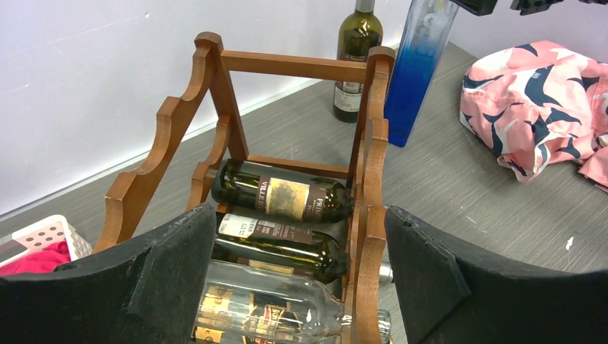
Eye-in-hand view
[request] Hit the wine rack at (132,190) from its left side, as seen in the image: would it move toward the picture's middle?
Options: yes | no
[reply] yes
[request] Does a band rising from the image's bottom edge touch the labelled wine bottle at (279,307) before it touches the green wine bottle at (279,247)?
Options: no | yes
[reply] yes
